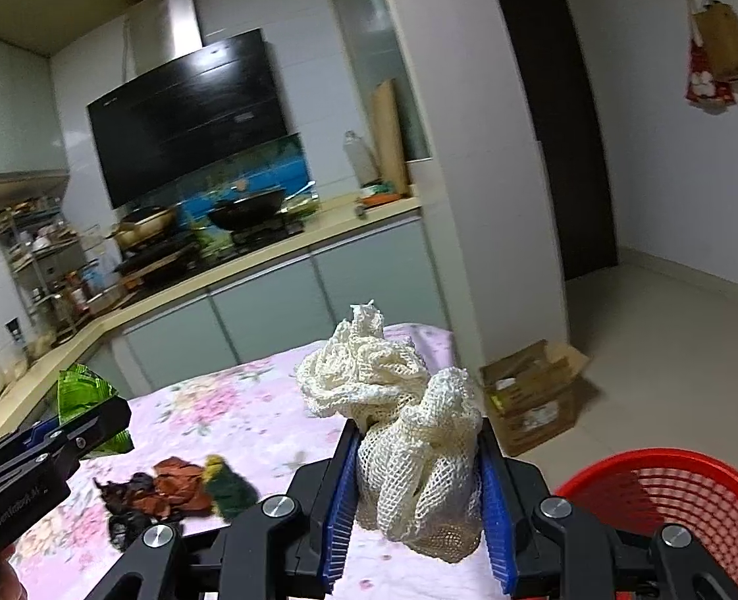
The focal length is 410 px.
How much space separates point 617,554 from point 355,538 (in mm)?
271

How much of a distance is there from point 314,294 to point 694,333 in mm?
1555

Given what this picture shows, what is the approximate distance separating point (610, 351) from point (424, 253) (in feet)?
2.874

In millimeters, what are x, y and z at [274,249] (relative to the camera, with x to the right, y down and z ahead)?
(-305, -162, 1274)

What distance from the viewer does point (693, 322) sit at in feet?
4.514

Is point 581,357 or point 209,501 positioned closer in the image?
point 209,501

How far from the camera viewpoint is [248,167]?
169.1 cm

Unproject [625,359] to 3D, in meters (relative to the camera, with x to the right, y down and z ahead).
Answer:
(0.998, 0.222, 1.349)

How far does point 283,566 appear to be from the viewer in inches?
2.43

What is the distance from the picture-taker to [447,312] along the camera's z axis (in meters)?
1.434

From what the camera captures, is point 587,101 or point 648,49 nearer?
point 648,49

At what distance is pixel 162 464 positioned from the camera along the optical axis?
0.386 m

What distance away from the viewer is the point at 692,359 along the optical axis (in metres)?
1.179

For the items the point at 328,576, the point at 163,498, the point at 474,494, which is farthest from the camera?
the point at 163,498

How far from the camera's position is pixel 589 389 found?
1.279m

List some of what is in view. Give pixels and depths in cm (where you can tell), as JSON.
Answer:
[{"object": "red basket", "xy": [684, 492], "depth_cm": 24.4}, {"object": "white net wad", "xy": [408, 428]}]

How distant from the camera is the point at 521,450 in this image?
1143 mm

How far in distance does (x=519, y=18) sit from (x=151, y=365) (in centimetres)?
238.3
